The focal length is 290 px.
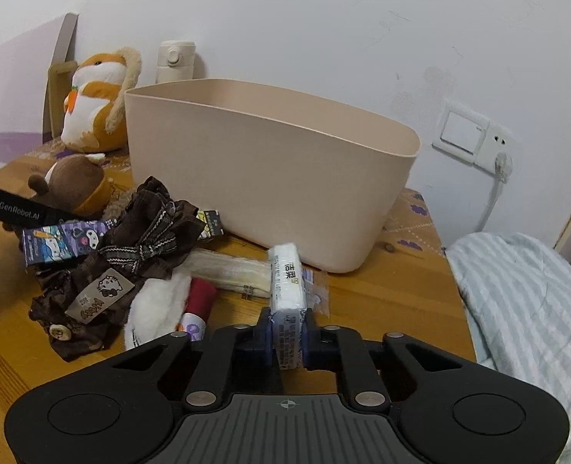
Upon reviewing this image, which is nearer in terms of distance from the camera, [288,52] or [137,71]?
[137,71]

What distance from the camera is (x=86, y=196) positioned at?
20.8cm

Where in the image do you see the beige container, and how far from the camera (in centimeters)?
(270, 171), 20.5 centimeters

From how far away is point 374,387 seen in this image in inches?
2.29

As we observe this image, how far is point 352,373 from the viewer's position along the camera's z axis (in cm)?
6.5

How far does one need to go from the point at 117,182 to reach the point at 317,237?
273 millimetres

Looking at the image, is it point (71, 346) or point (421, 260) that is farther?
point (421, 260)

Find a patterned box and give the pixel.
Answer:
[63, 241]

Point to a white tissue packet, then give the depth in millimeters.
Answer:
[287,287], 128 millimeters

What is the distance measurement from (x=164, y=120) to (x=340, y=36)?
0.326m

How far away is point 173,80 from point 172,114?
0.260 m

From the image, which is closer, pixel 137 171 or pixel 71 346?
pixel 71 346

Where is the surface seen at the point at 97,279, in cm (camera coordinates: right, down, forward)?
(-10.5, 2.5, 13.4)

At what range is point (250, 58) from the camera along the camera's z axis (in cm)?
42.2

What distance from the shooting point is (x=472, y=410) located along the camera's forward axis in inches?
1.71

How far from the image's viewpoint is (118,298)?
0.462 ft

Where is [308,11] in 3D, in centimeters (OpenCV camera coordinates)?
(3.6, -35.6, 36.0)

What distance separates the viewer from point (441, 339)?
20.6 cm

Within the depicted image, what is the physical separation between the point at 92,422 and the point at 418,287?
0.279m

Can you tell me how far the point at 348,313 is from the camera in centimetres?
21.7

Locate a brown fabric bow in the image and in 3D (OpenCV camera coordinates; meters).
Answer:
(135,256), at (-0.079, 0.012, 0.137)
